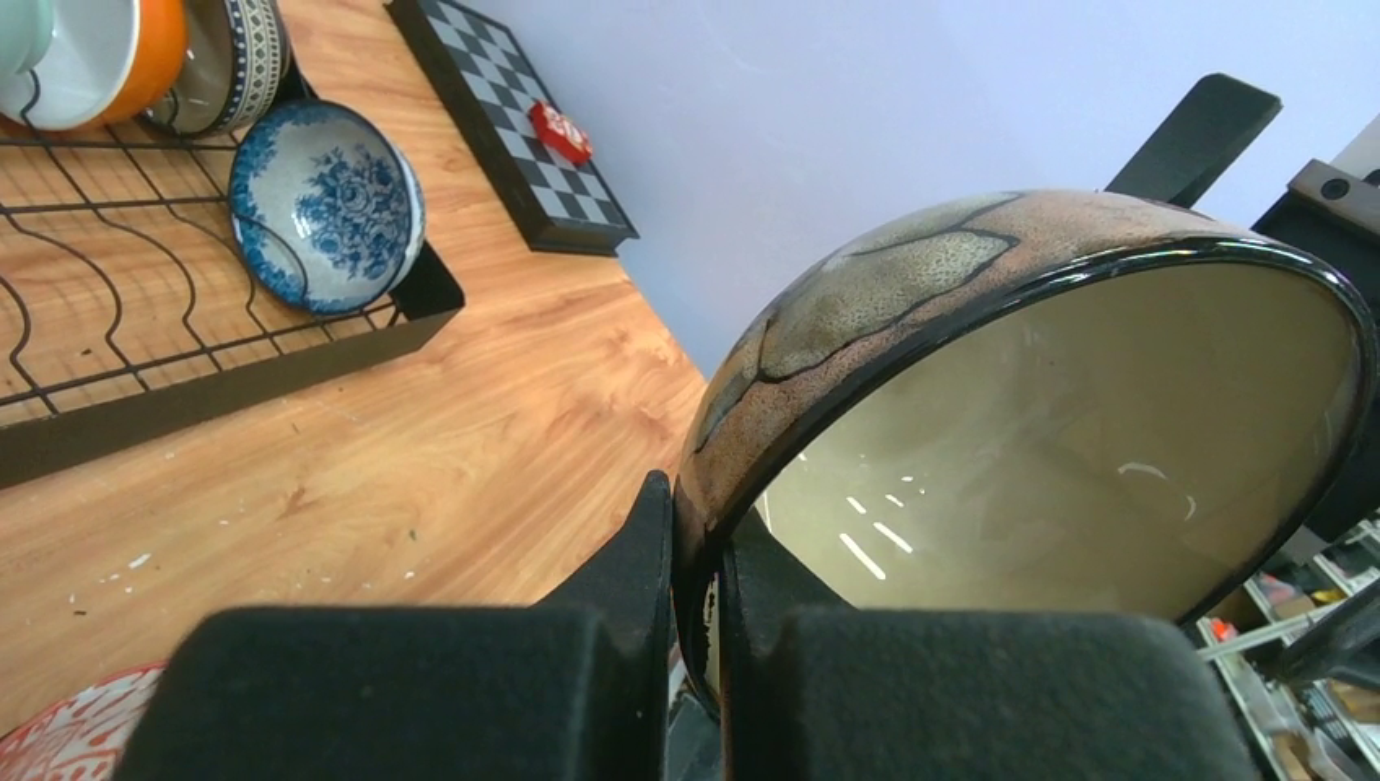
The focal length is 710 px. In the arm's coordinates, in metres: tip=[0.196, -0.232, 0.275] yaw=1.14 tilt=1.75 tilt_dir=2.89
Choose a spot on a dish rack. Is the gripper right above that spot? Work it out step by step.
Dish rack: pixel (150, 340)
Going straight down, the gripper lands at: (699, 485)
Error right in the picture ≈ -0.140 m
Error up in the picture ≈ 0.184 m
Picture right, in the arm's axes = (cos(yaw), sin(yaw)) = (cos(1.14), sin(1.14)) = (0.418, 0.909)
Picture up, in the arm's axes = (-sin(yaw), cos(yaw)) = (-0.909, 0.418)
Move = error right × picture right + error up × picture up = -0.140 × (0.418, 0.909) + 0.184 × (-0.909, 0.418) = (-0.226, -0.050) m
Goal = tip + move = (0.196, -0.232) + (-0.226, -0.050) = (-0.030, -0.282) m
Distance to move = √((-0.226)² + (-0.050)²) = 0.231 m
Lined up (within 0.02 m)? 0.231 ≥ 0.02, so no
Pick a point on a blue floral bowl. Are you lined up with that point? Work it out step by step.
Blue floral bowl: pixel (323, 179)
Going straight down, the gripper lands at: (699, 485)
Error right in the picture ≈ -0.140 m
Error up in the picture ≈ 0.313 m
Picture right, in the arm's axes = (cos(yaw), sin(yaw)) = (cos(1.14), sin(1.14)) = (0.418, 0.909)
Picture up, in the arm's axes = (-sin(yaw), cos(yaw)) = (-0.909, 0.418)
Move = error right × picture right + error up × picture up = -0.140 × (0.418, 0.909) + 0.313 × (-0.909, 0.418) = (-0.343, 0.004) m
Goal = tip + move = (0.196, -0.232) + (-0.343, 0.004) = (-0.147, -0.228) m
Distance to move = √((-0.343)² + 0.004²) = 0.343 m
Lined up (within 0.02 m)? 0.343 ≥ 0.02, so no
